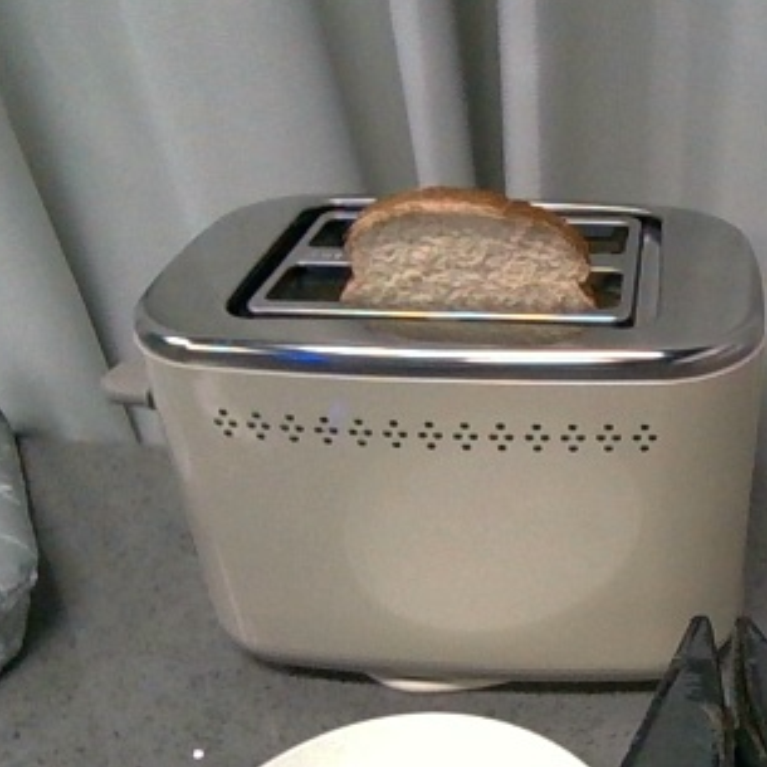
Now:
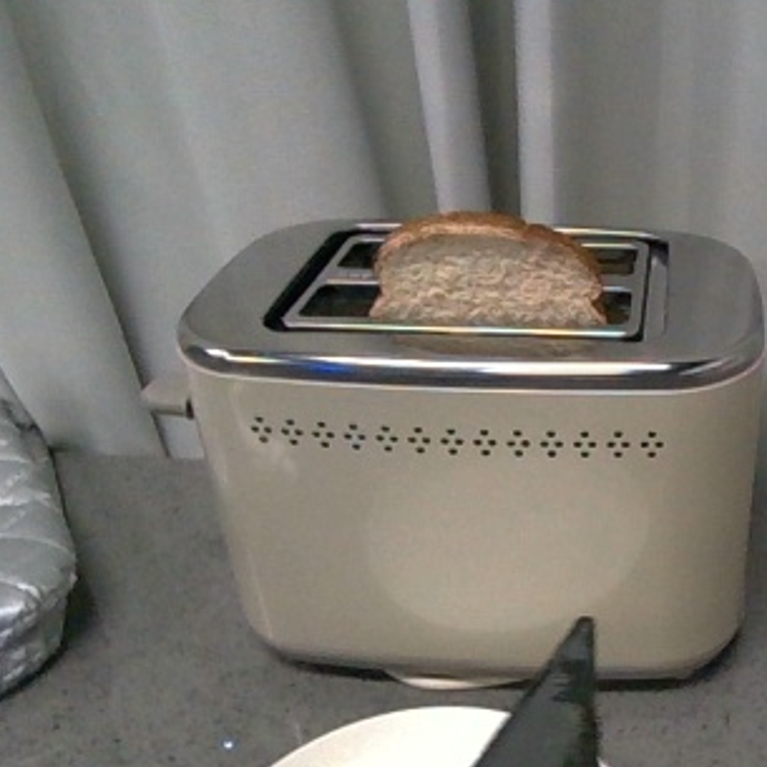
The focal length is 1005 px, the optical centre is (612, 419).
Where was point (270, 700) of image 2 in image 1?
[243, 704]
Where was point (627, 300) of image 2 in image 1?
[617, 281]
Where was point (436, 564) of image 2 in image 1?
[415, 564]
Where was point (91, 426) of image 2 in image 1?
[58, 410]
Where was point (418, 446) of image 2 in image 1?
[394, 440]
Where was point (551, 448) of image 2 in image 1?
[537, 442]
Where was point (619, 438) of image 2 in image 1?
[610, 431]
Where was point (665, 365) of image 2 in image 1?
[658, 353]
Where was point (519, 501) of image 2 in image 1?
[503, 498]
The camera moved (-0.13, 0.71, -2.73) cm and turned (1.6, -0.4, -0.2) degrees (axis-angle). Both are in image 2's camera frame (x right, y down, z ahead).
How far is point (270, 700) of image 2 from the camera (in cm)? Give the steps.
In image 1: (243, 704)
Lens distortion: small
Without the rotation = (243, 704) rotated by (-1.6, 0.4, 0.2) degrees = (247, 733)
Parallax in y = 733 - 700 = 33 px
Pixels from centre = 733 - 419 = 314 px
Depth = (focal length * move down - pixels from centre * move ahead) / parallax = (1005 * 0.71 - 314 * (-2.73)) / 33 = (713.55 - (-857.22)) / 33 = 1570.77 / 33 = 47.6 cm
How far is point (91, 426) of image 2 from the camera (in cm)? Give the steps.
In image 1: (58, 410)
Lens distortion: small
Without the rotation = (58, 410) rotated by (-1.6, 0.4, 0.2) degrees = (67, 436)
Parallax in x = 67 - 91 = -24 px
Pixels from centre = 67 - 612 = -545 px
Depth = (focal length * move right - pixels from centre * move ahead) / parallax = (1005 * (-0.13) - (-545) * (-2.73)) / (-24) = (-130.65 - 1487.85) / (-24) = -1618.5 / (-24) = 67.4 cm
